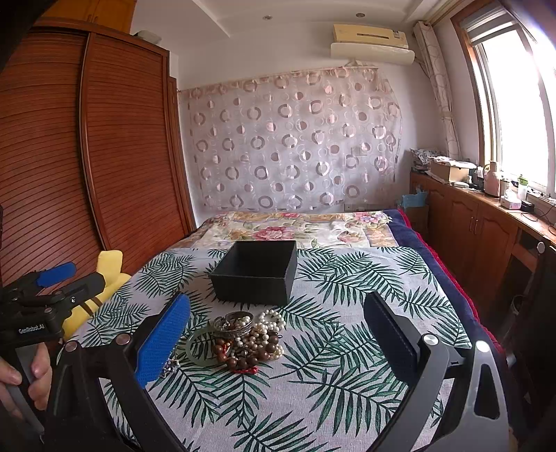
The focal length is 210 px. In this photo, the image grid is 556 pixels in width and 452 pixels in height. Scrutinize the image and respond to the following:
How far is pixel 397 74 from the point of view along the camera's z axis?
149.8 centimetres

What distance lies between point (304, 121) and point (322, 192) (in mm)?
760

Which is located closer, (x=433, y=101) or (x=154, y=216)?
(x=154, y=216)

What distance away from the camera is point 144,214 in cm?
106.9

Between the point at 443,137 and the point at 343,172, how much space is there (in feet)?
3.882

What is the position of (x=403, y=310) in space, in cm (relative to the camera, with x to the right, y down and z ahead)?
(19.8, 11.8, 27.8)

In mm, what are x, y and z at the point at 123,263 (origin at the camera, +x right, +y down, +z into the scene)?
(-792, 150, 891)

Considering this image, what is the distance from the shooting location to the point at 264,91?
183.8 centimetres

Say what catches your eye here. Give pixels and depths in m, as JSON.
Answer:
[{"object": "leaf-print cloth", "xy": [348, 277], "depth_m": 0.378}]

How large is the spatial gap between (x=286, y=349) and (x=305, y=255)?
0.827 ft

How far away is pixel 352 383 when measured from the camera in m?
0.191

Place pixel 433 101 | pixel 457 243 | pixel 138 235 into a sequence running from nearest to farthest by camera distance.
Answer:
pixel 138 235, pixel 457 243, pixel 433 101

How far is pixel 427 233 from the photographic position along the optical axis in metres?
1.605

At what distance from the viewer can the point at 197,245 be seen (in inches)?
45.39

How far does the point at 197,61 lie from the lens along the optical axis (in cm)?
177.0

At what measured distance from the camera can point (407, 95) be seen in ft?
5.152

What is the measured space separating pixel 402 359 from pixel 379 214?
1.530m

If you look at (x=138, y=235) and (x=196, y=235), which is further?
(x=196, y=235)
